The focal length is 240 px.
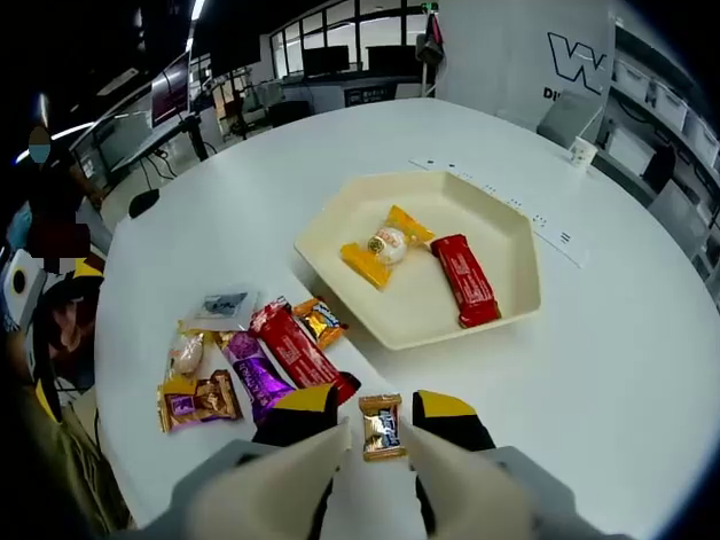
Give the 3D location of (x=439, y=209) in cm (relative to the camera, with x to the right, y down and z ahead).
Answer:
(8.8, -6.9, 25.3)

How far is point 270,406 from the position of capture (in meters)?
0.13

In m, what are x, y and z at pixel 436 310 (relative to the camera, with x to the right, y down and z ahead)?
(0.057, 0.030, 0.173)

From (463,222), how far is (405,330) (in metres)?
0.14

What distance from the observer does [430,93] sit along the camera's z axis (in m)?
1.97

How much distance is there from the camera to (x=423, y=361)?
0.500 feet

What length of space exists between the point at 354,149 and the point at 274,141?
0.22 m

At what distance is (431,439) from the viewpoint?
6.8 cm

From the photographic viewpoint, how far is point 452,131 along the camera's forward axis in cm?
46.5

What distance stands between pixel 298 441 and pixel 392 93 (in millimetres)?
2471

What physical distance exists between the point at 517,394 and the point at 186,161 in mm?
4161

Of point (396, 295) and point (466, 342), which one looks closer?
point (466, 342)

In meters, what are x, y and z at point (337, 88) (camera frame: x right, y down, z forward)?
(-0.209, -1.537, 1.615)

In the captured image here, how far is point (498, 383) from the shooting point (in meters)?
0.13

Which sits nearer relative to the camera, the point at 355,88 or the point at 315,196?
the point at 315,196

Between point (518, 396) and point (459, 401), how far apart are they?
3.21 inches

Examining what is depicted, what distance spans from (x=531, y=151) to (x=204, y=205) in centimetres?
68.5

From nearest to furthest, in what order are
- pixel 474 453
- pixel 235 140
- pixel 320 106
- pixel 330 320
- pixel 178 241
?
pixel 474 453
pixel 330 320
pixel 178 241
pixel 320 106
pixel 235 140

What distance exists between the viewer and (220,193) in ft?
1.10

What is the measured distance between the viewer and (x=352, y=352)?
0.16 meters

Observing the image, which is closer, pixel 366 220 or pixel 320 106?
pixel 366 220

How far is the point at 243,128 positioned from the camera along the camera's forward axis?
2417 millimetres

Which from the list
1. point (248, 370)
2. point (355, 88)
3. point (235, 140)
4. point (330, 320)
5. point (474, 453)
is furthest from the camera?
point (235, 140)
